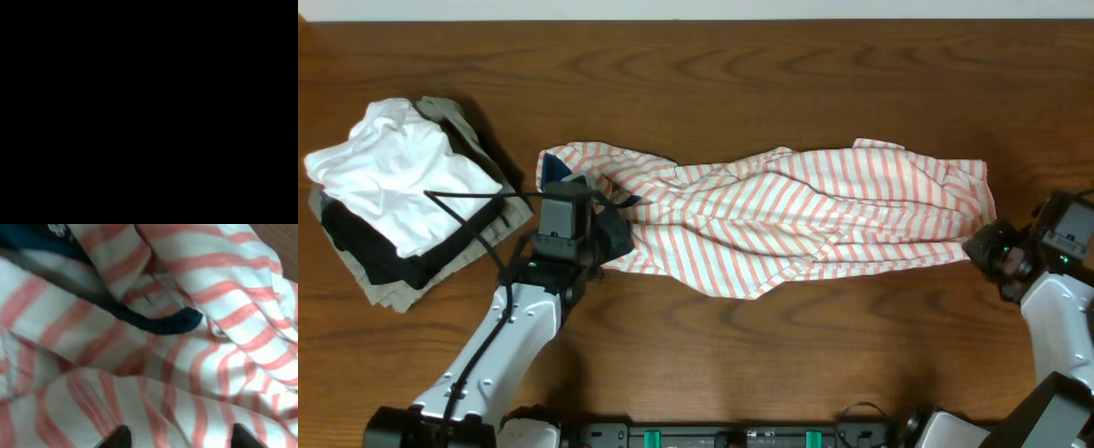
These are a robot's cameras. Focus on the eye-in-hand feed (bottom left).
- To aim at the dark blue collar at (159, 323), where should the TCP go, across and up or down, in centimetres?
- Correction is 0.9cm to the left and 1.9cm up.
- If the hand keeps moving straight where it points, how far until the fingertips are level with the dark blue collar at (159, 323), in centimetres?
- 7.6cm from the fingertips.
